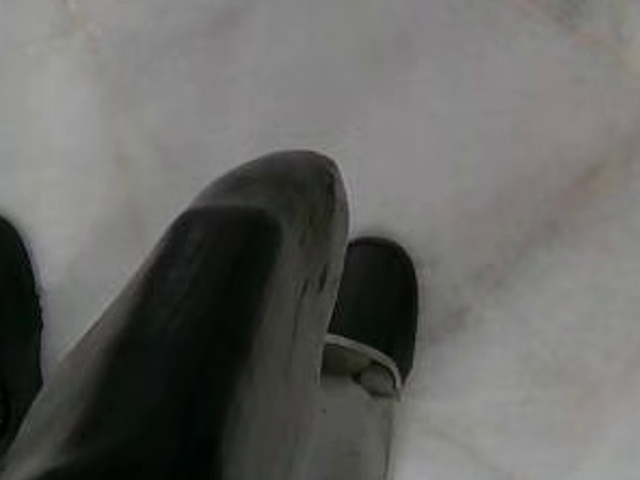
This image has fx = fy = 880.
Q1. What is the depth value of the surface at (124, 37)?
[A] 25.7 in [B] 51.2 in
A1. A

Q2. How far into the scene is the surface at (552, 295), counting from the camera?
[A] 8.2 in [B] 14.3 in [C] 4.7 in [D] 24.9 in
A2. D

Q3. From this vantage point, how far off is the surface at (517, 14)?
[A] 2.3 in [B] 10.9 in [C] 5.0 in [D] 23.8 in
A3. D

